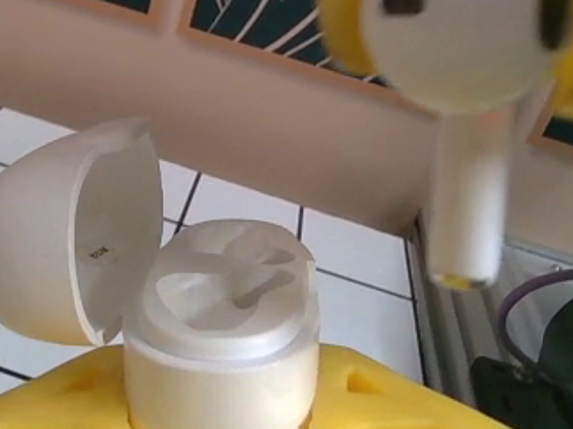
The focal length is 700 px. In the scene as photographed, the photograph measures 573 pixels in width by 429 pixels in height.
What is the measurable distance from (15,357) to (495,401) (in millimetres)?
311

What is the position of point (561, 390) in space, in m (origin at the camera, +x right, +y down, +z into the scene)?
(0.153, 0.098, 0.428)

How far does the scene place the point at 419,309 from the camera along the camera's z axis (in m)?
0.590

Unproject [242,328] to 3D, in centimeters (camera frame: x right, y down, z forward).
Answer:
(-0.5, 1.1, 7.1)

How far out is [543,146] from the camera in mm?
697

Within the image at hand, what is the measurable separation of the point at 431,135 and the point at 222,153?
0.680 feet

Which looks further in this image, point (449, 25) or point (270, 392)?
point (270, 392)

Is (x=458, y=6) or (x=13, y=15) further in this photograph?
(x=13, y=15)

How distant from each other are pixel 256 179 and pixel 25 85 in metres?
0.258

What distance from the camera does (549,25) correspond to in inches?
1.95

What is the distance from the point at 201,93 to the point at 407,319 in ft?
0.955

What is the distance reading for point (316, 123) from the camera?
0.699 m

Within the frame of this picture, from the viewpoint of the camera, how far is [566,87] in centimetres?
5.2

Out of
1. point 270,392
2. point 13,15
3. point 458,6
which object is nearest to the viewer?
point 458,6

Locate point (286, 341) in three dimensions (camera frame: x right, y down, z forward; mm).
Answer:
(0, 12, 72)

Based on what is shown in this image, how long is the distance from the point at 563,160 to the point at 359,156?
19.1 cm

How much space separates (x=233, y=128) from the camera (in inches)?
27.72

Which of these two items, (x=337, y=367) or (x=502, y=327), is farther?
(x=502, y=327)

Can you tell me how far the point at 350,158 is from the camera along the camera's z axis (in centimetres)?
71.7

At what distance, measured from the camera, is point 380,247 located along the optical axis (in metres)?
0.651

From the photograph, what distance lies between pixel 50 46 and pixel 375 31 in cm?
68.0

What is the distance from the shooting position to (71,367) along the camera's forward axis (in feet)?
0.268

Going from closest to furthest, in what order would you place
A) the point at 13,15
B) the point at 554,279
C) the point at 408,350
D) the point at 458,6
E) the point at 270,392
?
the point at 458,6, the point at 270,392, the point at 554,279, the point at 408,350, the point at 13,15
